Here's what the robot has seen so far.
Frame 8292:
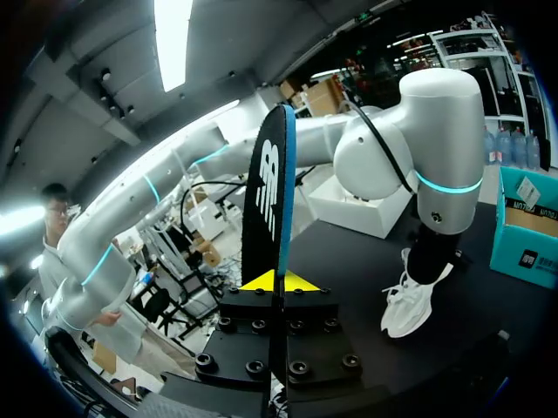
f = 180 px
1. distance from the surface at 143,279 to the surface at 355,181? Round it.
1.9 m.
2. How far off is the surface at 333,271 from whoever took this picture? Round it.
0.6 m.
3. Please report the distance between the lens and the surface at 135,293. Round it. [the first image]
1.3 m.
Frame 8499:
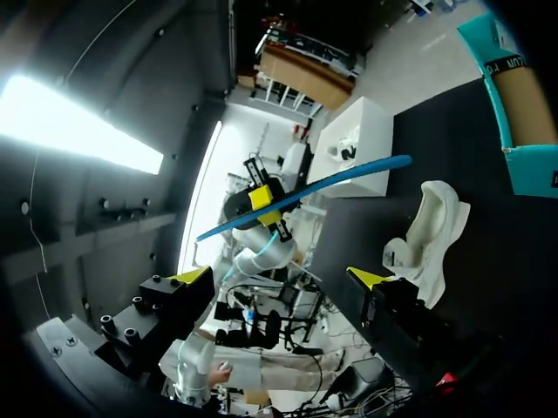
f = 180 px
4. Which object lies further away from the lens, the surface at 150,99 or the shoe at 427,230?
The surface at 150,99.
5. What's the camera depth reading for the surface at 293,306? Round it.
1.9 m.
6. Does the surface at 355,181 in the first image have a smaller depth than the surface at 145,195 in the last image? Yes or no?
Yes.
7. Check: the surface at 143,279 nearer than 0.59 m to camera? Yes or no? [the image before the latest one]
No.
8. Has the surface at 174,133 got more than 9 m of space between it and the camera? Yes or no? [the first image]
No.
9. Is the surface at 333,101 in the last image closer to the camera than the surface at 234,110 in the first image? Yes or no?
Yes.
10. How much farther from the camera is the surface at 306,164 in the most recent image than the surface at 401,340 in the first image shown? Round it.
1.5 m.
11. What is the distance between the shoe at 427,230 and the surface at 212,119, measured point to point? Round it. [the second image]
5.3 m.
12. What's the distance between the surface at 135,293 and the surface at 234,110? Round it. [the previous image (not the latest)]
4.6 m.
